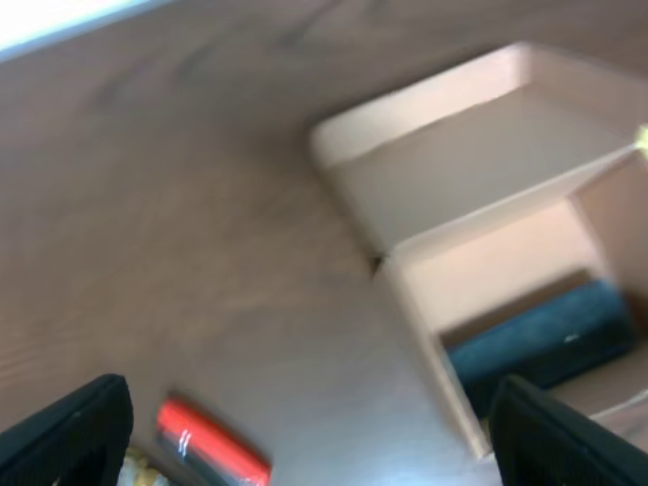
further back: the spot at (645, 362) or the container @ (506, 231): the container @ (506, 231)
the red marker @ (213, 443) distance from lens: 34.6 centimeters
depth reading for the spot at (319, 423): 36.1 centimeters
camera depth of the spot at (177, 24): 45.2 centimeters
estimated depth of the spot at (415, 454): 35.3 centimeters
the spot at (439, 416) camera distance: 35.9 centimeters
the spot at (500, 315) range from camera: 37.1 centimeters
